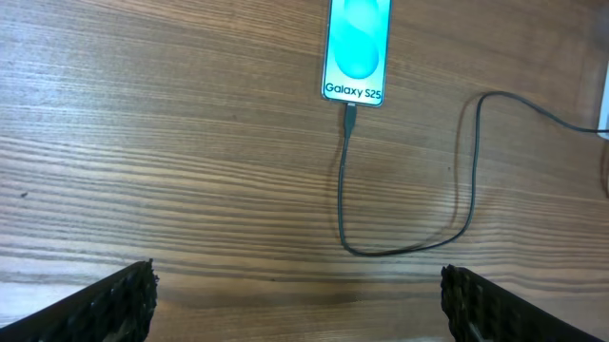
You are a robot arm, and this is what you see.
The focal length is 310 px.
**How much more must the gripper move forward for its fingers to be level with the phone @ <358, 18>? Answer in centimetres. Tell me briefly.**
29.3 cm forward.

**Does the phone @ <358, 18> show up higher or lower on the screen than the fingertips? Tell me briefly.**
The phone @ <358, 18> is higher in the picture.

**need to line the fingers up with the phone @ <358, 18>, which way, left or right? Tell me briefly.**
Right!

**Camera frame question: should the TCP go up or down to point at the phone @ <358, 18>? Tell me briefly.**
Looks like up.

